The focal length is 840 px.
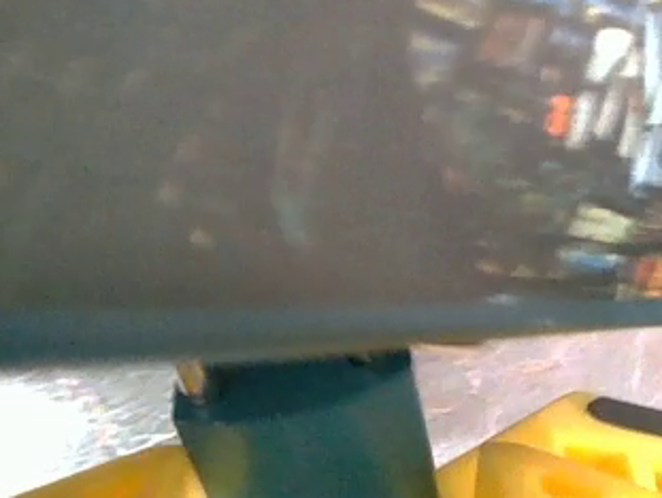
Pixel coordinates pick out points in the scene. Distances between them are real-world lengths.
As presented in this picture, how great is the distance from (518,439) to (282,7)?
0.082m

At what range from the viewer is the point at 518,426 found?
0.395 feet

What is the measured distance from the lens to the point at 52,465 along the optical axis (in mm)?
125

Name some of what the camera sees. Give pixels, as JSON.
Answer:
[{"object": "painted box", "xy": [616, 50]}]

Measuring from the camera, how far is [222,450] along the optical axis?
8.3cm

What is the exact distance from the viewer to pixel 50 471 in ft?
0.409

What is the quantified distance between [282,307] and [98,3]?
0.077ft

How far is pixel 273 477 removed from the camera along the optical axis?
0.276ft

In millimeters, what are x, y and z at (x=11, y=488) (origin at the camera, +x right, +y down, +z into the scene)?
(-45, 34, 121)

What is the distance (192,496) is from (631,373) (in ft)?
0.660

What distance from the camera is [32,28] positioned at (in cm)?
4.4

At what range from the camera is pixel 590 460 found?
11.9cm

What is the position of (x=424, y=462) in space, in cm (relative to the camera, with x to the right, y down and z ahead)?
(1.0, 2.2, 9.1)

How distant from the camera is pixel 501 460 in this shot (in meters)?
0.088
